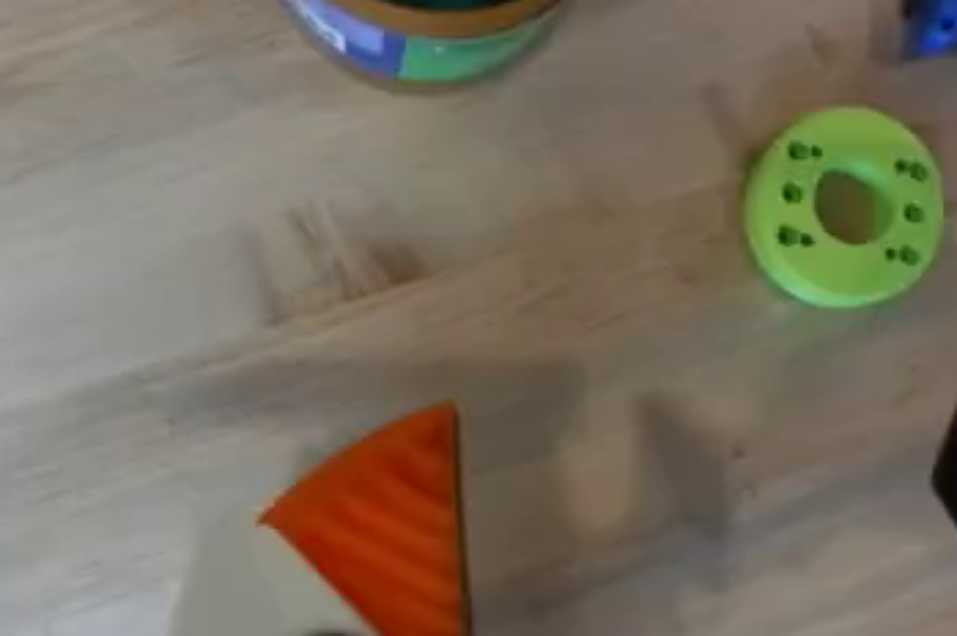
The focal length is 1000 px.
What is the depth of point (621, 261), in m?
0.431
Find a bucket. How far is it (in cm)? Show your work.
Pixel: (407, 45)
Edge pixels: (292, 12), (558, 12)
Apparent span = 558 - 292 = 266 px
Physical span ≈ 10.2 cm
Depth = focal length * physical span / apparent span = 1000 * 10.2 / 266 = 38.3 cm
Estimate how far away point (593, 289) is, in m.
0.429
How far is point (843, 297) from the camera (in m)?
0.431
